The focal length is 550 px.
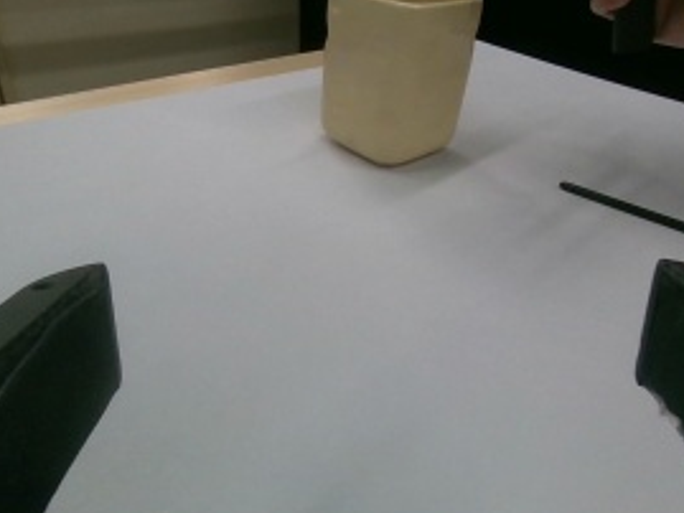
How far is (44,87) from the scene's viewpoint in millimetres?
1395

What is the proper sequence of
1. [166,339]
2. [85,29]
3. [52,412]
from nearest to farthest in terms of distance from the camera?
[52,412]
[166,339]
[85,29]

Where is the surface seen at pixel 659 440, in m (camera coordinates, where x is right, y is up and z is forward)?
(0.124, -0.072, 0.219)

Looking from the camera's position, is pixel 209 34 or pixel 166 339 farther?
pixel 209 34

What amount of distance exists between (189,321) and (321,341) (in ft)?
0.20

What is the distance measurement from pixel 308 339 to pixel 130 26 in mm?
1505

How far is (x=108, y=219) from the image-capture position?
1.012ft

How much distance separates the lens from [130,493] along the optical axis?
0.590 feet

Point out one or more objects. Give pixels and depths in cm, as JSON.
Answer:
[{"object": "cup", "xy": [400, 67], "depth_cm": 34.6}]

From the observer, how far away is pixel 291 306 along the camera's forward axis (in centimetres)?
26.4

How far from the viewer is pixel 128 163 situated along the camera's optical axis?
36.2 centimetres

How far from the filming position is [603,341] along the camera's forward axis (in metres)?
0.26

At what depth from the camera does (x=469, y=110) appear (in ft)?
1.65

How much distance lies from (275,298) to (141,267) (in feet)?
0.23

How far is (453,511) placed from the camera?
0.19m

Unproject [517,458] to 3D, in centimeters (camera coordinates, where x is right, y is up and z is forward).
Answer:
(6.4, -7.4, 20.6)

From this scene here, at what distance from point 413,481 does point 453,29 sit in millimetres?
277
